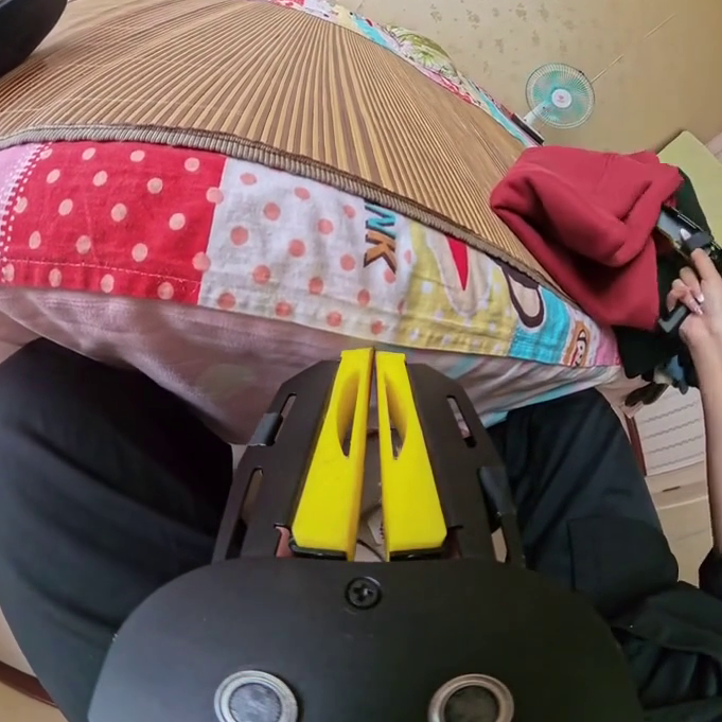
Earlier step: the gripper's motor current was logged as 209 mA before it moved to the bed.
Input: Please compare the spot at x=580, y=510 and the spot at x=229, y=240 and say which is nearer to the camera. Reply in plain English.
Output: It looks like the spot at x=229, y=240 is nearer.
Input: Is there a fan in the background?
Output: Yes, there is a fan in the background.
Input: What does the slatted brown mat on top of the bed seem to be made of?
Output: Bamboo or wood strips
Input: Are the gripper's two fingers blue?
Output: No, the gripper's fingers are yellow.
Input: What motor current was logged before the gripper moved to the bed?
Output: The logged motor current was 209 mA.
